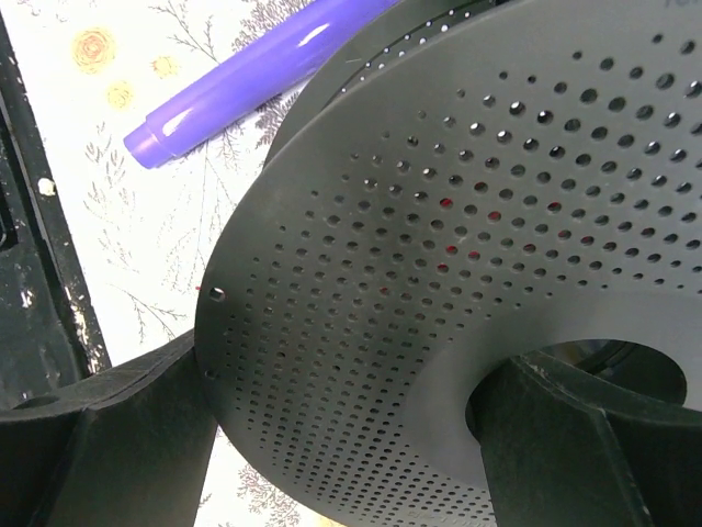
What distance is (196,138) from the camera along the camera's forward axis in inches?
10.75

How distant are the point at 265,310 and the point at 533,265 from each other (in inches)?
2.30

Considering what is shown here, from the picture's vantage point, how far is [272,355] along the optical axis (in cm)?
10.5

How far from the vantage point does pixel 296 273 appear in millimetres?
92

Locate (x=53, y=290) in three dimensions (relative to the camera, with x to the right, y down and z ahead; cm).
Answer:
(-20.6, 1.5, 29.4)

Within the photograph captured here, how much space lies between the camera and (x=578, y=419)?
2.91 inches

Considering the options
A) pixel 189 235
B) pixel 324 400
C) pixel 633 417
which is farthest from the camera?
pixel 189 235

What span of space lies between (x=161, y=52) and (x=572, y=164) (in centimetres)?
31.0

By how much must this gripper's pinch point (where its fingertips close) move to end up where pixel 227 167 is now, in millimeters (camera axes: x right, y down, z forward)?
(-81, -87, 138)

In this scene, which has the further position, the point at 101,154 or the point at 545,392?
the point at 101,154

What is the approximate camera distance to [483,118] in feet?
0.236

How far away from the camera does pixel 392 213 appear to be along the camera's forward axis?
3.24 inches

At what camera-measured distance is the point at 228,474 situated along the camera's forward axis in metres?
0.271

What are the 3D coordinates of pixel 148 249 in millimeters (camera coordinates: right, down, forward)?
(-135, -12, 286)

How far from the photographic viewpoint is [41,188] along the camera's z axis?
300 mm

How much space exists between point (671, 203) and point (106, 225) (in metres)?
0.308

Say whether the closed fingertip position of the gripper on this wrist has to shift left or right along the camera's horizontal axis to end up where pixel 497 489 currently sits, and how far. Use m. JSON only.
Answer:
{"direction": "right", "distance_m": 0.041}

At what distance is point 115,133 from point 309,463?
27.0cm

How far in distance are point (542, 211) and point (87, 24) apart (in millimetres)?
354

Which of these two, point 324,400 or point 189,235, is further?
point 189,235

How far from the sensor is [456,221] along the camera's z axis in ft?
0.268

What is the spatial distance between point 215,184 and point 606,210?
9.98 inches

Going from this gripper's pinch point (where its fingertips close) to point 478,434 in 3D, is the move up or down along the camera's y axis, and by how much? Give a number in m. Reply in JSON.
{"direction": "down", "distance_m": 0.029}

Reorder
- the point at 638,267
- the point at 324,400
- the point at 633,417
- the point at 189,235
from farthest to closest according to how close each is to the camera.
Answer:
the point at 189,235
the point at 324,400
the point at 638,267
the point at 633,417

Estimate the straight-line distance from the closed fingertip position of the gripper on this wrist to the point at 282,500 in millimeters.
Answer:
178

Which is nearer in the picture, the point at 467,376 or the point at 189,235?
the point at 467,376

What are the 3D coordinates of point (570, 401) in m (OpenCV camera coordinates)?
(0.040, 0.024, 0.077)
